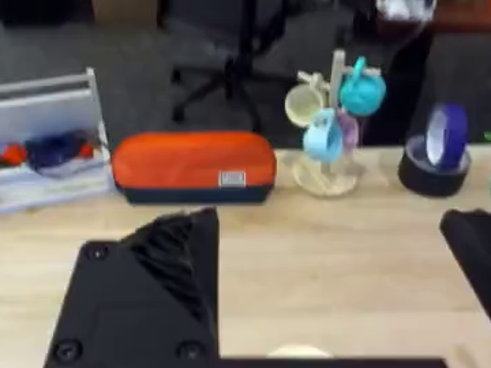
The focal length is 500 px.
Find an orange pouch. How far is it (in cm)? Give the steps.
Position in the image: (175, 166)
Edges: (112, 167), (274, 167)
Size in pixels = 274 - 112 = 162 px
Actual size ≈ 23.1 cm
Depth = focal length × actual size / size in pixels = 500 × 23.1 / 162 = 71.3 cm
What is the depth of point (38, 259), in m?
0.65
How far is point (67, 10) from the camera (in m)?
3.42
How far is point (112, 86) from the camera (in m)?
2.65
